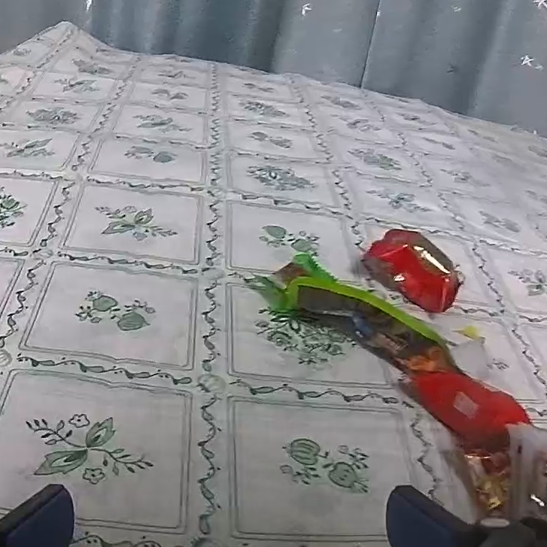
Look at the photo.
I need the length of the red packet at (402, 259).
a: 3.5 cm
b: 2.0 cm
c: 6.1 cm
Answer:
c
Can you tell how far the red packet at (402, 259) is from the camera?
a: 32.9 cm
b: 71.9 cm
c: 157.1 cm
d: 343.4 cm
Answer:
a
